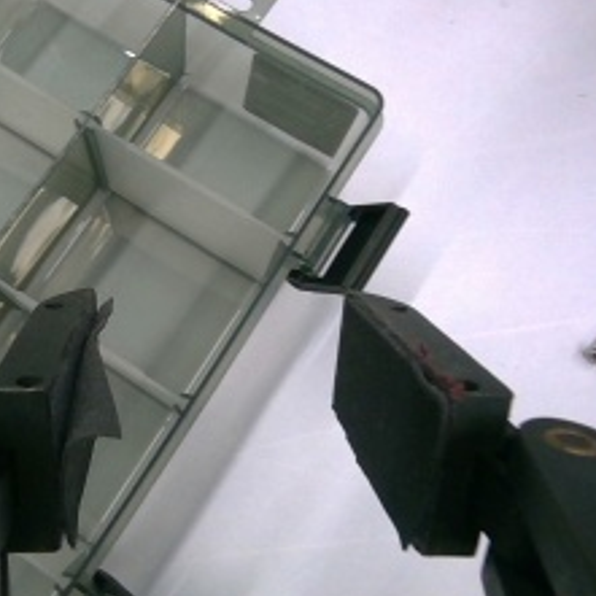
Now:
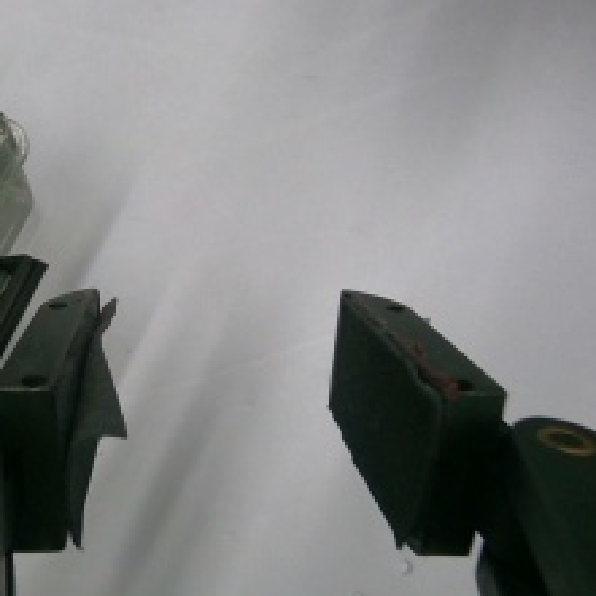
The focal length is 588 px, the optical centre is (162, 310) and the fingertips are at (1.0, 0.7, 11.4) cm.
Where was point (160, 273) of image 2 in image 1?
[435, 246]
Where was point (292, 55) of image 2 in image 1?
[568, 74]
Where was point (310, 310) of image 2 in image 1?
[559, 295]
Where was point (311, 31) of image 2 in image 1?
[588, 54]
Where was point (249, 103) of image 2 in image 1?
[525, 111]
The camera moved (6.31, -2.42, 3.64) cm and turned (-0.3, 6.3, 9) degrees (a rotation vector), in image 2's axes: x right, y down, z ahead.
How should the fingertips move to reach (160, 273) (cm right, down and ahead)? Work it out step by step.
Match in image 1: (435, 246)
Lens distortion: small
With the camera's turn undone = (435, 246) rotated by (0.3, -6.3, -9) degrees = (348, 210)
Shift in x = 348 - 160 = 188 px
Pixels from centre = 348 - 162 = 186 px
Depth = (focal length * move right - pixels from centre * move ahead) / shift = (588 * 6.31 - 186 * 3.64) / 188 = (3710.28 - 677.04) / 188 = 3033.24 / 188 = 16.1 cm
Right of the camera = (x - centre x) * depth / focal length = (160 - 162) * 16.1 / 588 = -0.1 cm
Down from the camera = (y - centre y) * depth / focal length = (273 - 310) * 16.1 / 588 = -1.0 cm
Offset = (right, down, depth) - fingertips = (-0.1, -1.0, 16.1) - (1.0, 0.7, 11.4) = (-1.1, -1.7, 4.7) cm
Is that point where the fingertips would close? no
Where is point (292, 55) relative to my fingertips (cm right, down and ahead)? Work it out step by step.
Match in image 1: (568, 74)
Lens distortion: small
With the camera's turn undone = (568, 74) rotated by (0.3, -6.3, -9) degrees = (442, 33)
Shift in x = 442 - 292 = 150 px
Pixels from centre = 442 - 162 = 280 px
Depth = (focal length * move right - pixels from centre * move ahead) / shift = (588 * 6.31 - 280 * 3.64) / 150 = (3710.28 - 1019.2) / 150 = 2691.08 / 150 = 17.9 cm
Right of the camera = (x - centre x) * depth / focal length = (292 - 162) * 17.9 / 588 = 4.0 cm
Down from the camera = (y - centre y) * depth / focal length = (55 - 310) * 17.9 / 588 = -7.8 cm
Offset = (right, down, depth) - fingertips = (4.0, -7.8, 17.9) - (1.0, 0.7, 11.4) = (3.0, -8.5, 6.5) cm
Is that point where the fingertips would close? no
